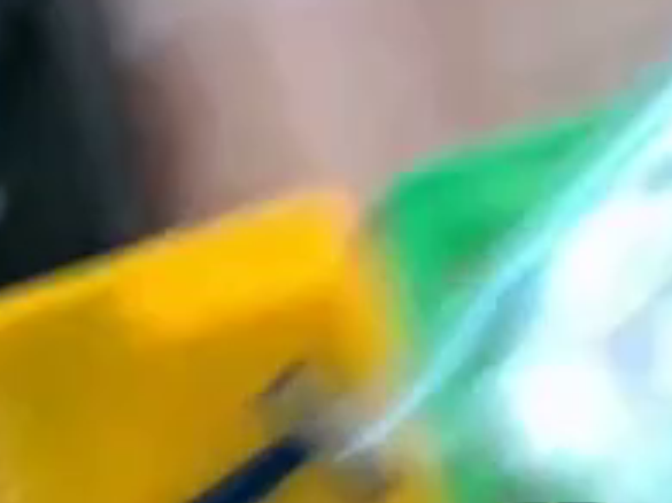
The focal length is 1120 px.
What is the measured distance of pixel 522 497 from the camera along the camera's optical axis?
220mm

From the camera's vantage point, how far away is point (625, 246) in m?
0.21

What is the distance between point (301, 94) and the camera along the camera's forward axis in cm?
29.8

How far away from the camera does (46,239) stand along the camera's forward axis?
1.042ft

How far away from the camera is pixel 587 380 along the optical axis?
0.21 meters

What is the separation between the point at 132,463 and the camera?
309 millimetres

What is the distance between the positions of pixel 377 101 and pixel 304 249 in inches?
2.06

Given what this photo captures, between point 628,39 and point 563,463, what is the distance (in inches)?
4.25

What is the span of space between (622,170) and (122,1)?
0.534 feet

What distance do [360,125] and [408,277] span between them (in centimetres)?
7.4

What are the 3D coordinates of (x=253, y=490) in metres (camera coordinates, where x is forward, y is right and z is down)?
(0.296, -0.021, 0.064)

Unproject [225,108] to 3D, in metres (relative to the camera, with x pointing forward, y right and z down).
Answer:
(0.306, -0.028, -0.037)

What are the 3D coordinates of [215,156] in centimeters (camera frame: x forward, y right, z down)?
(30.8, -3.1, -2.5)

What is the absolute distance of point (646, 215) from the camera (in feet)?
0.67

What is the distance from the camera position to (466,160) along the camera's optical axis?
0.23m

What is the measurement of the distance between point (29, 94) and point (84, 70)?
0.04 meters

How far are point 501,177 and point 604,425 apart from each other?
2.12 inches

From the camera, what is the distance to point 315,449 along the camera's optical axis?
28.8 cm
